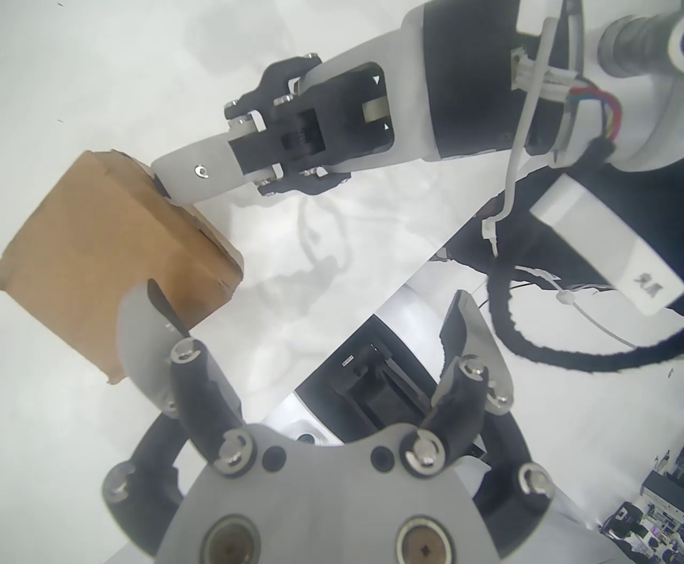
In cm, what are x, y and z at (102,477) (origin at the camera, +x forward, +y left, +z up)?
(20.8, 20.6, -17.6)

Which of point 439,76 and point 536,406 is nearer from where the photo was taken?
point 439,76

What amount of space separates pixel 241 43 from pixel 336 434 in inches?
30.77

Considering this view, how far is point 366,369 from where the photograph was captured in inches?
30.96

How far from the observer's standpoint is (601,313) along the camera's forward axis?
1.791 metres

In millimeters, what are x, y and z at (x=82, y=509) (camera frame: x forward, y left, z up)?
(207, 233, -213)

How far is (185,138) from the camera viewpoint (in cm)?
18.0

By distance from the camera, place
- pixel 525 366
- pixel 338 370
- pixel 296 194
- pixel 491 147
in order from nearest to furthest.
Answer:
pixel 491 147 < pixel 296 194 < pixel 338 370 < pixel 525 366

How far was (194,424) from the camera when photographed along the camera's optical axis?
0.203 ft

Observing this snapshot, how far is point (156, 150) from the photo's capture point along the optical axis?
17.6 centimetres

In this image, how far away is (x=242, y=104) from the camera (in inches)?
3.64

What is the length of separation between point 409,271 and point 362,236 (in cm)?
6.8

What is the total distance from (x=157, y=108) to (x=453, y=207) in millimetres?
276

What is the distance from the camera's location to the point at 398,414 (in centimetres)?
76.0

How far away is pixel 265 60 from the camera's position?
185 millimetres

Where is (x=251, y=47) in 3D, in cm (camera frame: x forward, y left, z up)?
(18.0, 6.0, 17.4)

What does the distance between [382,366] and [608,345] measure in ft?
7.784

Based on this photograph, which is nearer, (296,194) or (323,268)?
(296,194)

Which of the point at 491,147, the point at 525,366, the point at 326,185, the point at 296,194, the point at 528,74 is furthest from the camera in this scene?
the point at 525,366

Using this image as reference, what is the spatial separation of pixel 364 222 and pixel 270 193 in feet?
0.464

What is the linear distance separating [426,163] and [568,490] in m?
3.275

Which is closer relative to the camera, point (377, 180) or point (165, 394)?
point (165, 394)

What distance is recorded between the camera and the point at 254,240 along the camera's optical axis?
212mm
